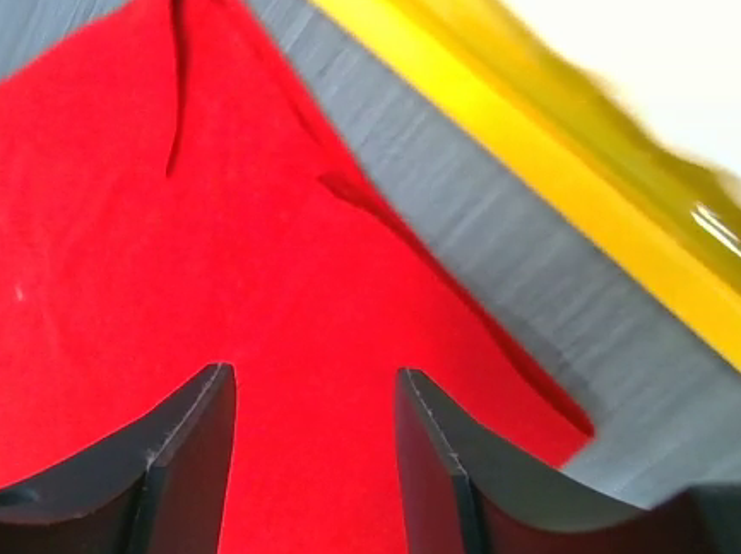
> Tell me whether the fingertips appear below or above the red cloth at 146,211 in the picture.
Below.
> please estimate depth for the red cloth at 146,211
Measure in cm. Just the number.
31.4
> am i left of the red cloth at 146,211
No.
